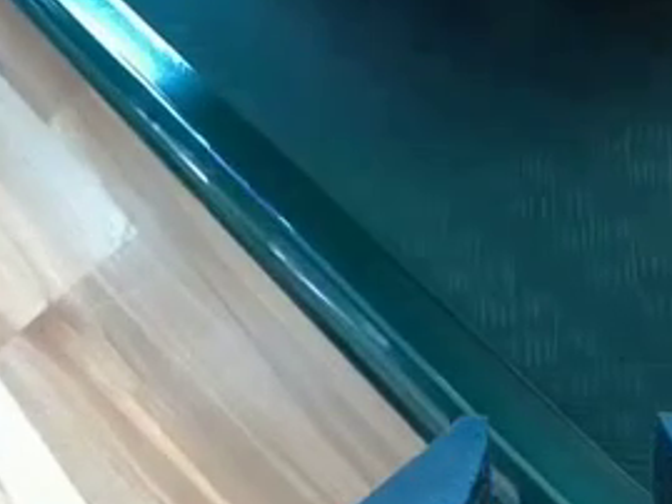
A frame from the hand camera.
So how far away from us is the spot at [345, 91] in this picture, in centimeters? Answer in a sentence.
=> From where the picture was taken, the spot at [345, 91] is about 20.7 centimeters away.
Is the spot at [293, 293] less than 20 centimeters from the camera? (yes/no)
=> Yes
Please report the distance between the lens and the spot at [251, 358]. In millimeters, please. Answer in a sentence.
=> The spot at [251, 358] lies at roughly 182 millimeters from the camera.
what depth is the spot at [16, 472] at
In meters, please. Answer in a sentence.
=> Along the camera's viewing axis, the spot at [16, 472] is 0.187 meters out.
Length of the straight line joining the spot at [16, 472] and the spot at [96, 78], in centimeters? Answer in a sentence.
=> The Euclidean distance from the spot at [16, 472] to the spot at [96, 78] measures 9.2 centimeters.
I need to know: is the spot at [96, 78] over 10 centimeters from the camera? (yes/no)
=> Yes
